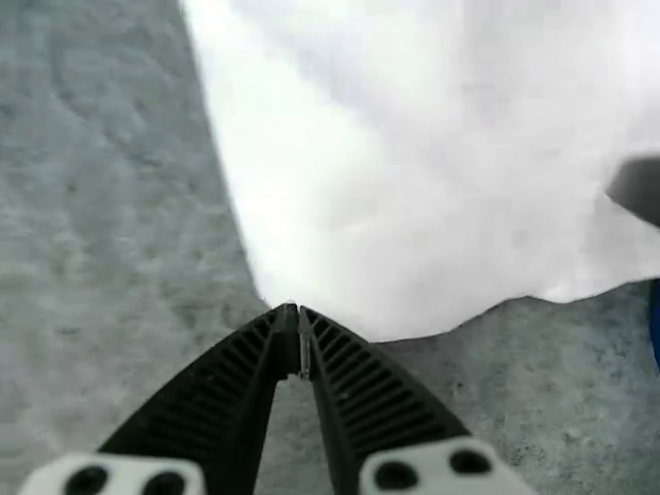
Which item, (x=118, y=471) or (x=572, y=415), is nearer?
(x=118, y=471)

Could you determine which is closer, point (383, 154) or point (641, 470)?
point (383, 154)

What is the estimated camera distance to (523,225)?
186 millimetres

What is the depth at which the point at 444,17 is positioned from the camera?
174 millimetres

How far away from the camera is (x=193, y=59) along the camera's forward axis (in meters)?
0.17

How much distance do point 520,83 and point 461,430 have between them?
0.14 meters

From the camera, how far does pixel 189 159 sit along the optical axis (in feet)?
0.58

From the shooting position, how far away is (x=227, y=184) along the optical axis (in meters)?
0.18

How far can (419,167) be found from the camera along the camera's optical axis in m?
0.18

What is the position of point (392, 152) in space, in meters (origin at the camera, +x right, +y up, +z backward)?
(0.028, 0.033, -0.175)

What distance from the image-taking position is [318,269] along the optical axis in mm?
180

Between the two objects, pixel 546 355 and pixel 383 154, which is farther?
pixel 546 355

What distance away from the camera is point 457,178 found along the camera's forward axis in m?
0.18

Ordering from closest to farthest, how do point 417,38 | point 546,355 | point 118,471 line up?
point 118,471
point 417,38
point 546,355

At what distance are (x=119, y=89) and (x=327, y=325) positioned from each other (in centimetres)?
11.6

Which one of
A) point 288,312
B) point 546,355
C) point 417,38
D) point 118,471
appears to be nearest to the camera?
point 118,471

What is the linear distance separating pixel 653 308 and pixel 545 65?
120 millimetres

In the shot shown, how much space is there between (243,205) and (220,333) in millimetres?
52

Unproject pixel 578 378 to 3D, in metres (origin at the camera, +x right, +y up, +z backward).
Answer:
(0.120, -0.064, -0.218)

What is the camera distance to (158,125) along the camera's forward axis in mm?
173

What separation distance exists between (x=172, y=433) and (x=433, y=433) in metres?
0.05

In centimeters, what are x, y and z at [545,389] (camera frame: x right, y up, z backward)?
(10.4, -6.8, -21.6)

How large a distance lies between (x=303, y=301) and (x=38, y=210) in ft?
0.34
